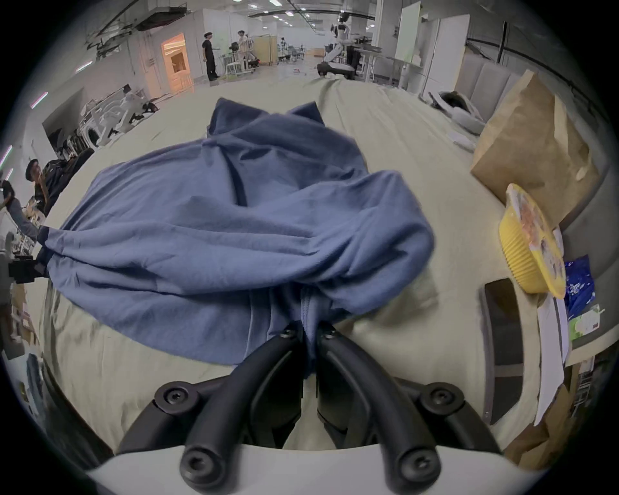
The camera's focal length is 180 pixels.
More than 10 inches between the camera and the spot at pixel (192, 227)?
No.
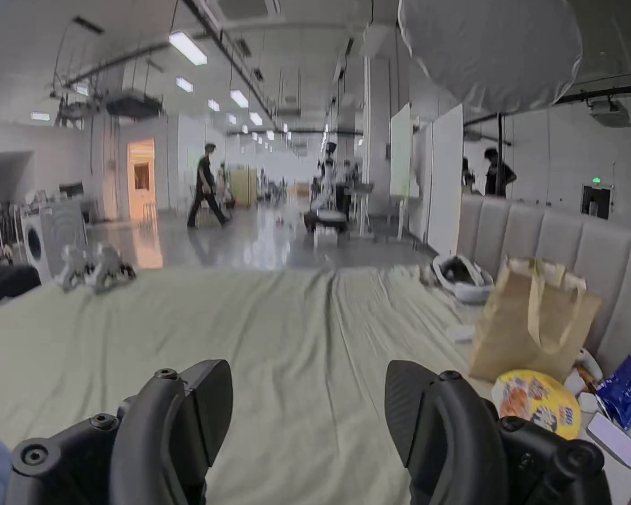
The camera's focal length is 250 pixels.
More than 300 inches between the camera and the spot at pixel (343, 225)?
No.
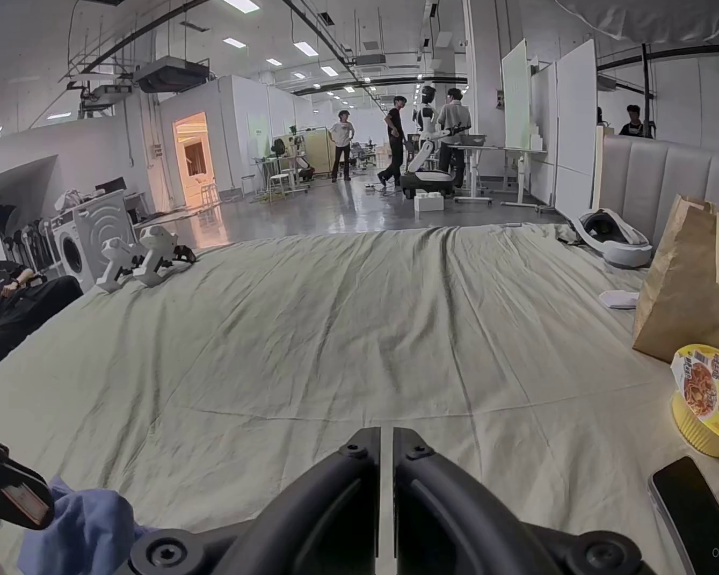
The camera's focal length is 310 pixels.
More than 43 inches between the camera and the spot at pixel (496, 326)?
No.
